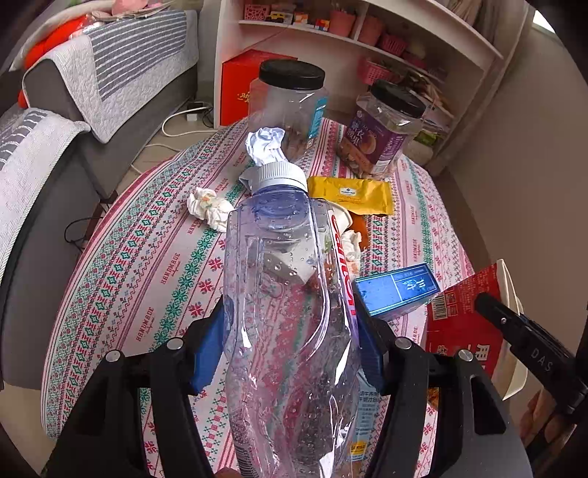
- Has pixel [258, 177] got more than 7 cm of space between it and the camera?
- yes
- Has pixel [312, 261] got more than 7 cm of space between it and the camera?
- yes
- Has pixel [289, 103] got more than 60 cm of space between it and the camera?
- no
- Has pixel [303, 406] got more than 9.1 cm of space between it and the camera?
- no
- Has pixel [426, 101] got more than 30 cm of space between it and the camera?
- yes
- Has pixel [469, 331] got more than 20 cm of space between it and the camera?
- no
